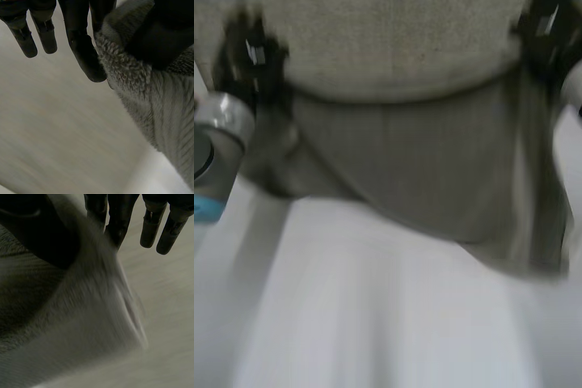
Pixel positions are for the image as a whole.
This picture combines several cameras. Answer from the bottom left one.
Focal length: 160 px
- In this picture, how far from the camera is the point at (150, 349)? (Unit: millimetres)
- ~499 mm.
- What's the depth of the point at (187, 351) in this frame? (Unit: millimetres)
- ~481 mm.
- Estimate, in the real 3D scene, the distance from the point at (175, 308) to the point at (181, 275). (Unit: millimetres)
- ~110 mm.
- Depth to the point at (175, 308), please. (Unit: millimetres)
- ~504 mm.
